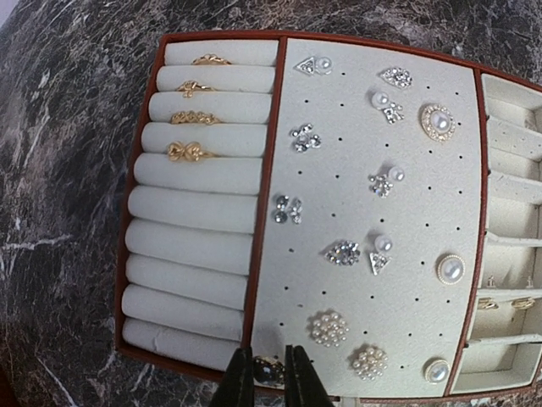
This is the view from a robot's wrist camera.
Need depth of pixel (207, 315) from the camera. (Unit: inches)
4.3
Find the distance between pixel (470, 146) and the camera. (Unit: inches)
3.8
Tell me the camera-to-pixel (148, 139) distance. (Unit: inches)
4.7
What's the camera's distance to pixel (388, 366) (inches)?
3.8
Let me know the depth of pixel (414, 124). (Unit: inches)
4.0
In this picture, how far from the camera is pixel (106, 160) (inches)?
5.8
